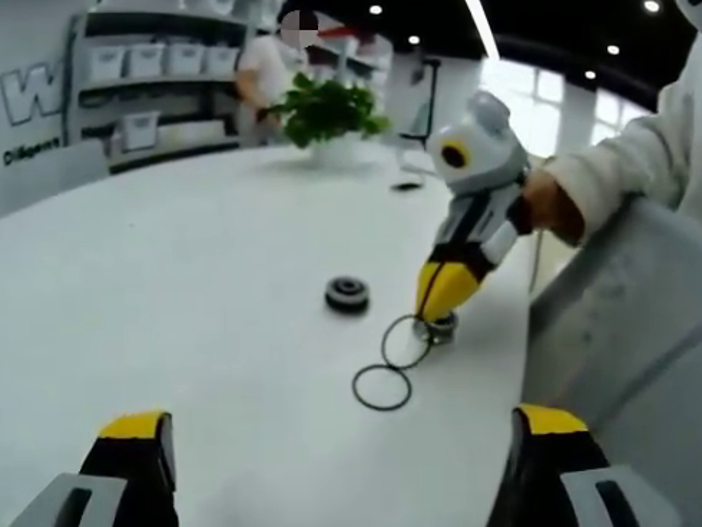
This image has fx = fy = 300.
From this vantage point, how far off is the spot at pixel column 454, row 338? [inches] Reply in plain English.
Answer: Depth: 11 inches.
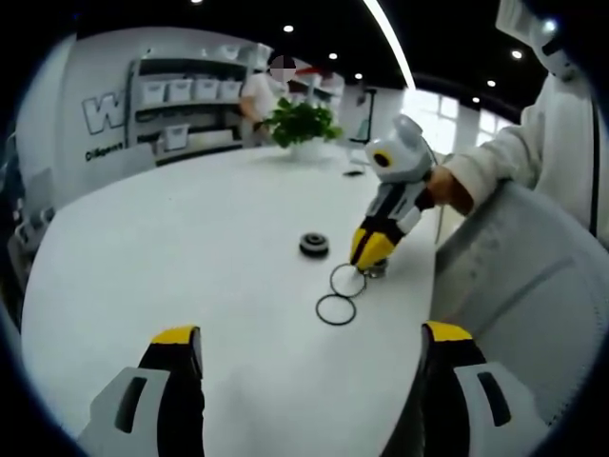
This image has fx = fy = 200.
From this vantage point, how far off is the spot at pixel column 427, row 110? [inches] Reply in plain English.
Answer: Depth: 147 inches.
